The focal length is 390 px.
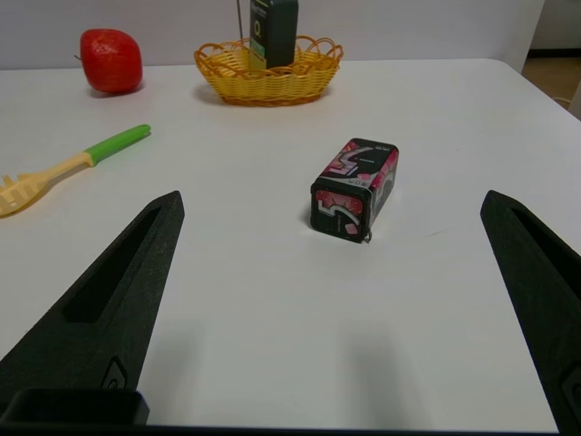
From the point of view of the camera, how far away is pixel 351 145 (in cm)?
29.3

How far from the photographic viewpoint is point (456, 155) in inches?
14.51

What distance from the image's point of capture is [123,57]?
0.500m

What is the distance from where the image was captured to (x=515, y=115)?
0.428 meters

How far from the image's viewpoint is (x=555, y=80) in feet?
8.283

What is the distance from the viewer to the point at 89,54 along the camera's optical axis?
0.487m

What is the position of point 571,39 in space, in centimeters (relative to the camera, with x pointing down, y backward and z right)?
(-134.1, -288.4, 210.3)

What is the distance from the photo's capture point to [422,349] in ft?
0.685

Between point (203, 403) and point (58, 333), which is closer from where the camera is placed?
point (58, 333)

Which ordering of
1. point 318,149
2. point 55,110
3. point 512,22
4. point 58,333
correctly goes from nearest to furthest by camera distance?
point 58,333, point 318,149, point 55,110, point 512,22

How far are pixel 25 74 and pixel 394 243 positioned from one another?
2.027ft

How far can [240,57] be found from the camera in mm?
513

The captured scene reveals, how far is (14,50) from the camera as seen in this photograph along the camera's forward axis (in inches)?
24.51

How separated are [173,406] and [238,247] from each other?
4.49 inches

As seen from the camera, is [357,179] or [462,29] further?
[462,29]

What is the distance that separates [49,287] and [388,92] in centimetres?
41.5

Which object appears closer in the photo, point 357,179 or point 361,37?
point 357,179

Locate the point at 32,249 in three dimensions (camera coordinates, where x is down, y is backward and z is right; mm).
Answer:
(23, -290, -190)

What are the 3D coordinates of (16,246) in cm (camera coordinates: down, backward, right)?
(2.1, -29.3, -20.3)

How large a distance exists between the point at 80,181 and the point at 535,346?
0.374 m

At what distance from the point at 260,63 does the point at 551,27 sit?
10.835 feet

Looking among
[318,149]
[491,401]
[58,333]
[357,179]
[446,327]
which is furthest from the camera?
[318,149]

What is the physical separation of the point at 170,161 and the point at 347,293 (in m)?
0.232
